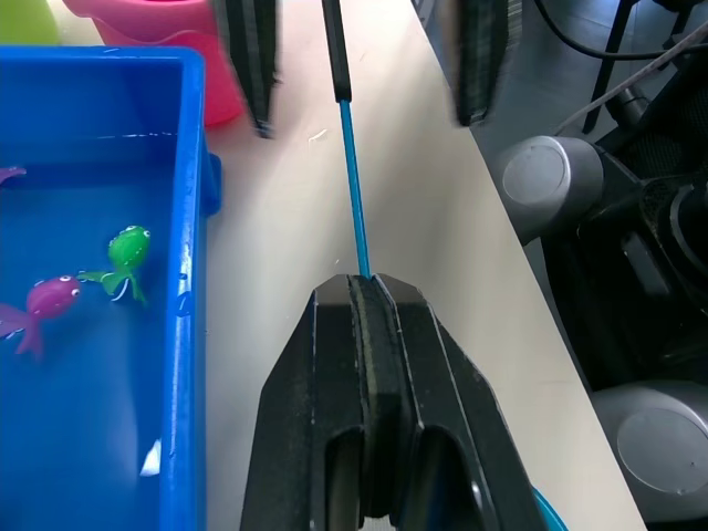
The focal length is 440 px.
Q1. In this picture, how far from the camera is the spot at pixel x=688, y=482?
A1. 289 mm

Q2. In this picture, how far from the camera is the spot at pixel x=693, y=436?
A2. 293 mm

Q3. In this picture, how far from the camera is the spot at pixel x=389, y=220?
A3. 285 mm

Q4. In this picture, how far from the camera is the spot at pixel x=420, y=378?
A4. 61 mm

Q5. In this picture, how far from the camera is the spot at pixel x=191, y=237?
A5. 167 mm

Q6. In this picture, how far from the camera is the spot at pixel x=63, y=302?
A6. 204 mm

